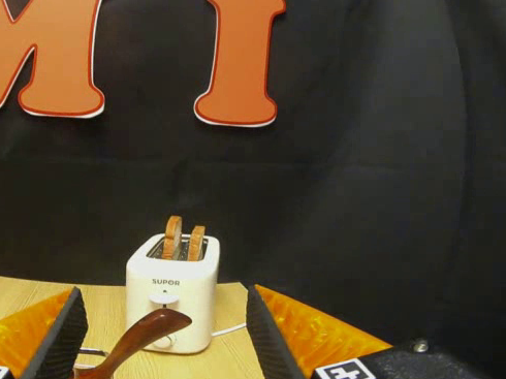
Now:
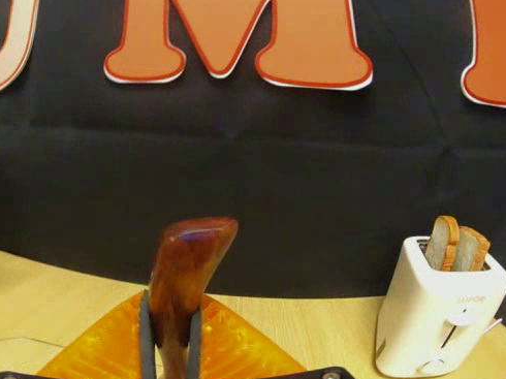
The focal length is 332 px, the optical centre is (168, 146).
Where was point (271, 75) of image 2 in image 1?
[28, 107]
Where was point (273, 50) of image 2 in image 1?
[31, 88]
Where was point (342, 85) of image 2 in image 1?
[79, 114]
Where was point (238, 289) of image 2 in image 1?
[26, 272]
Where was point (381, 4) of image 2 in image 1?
[128, 47]
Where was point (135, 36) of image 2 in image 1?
out of view
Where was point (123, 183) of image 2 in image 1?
out of view
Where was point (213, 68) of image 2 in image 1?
out of view
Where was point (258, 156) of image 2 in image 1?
[22, 167]
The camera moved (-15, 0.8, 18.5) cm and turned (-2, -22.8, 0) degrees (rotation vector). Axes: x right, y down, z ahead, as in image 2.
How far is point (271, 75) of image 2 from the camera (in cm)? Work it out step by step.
Same point in image 1: (28, 107)
Lens distortion: too large to triangulate
Depth by eye ~ 41.7 cm
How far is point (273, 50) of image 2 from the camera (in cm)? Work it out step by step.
Same point in image 1: (31, 88)
Lens distortion: too large to triangulate
Depth by eye ~ 41.0 cm
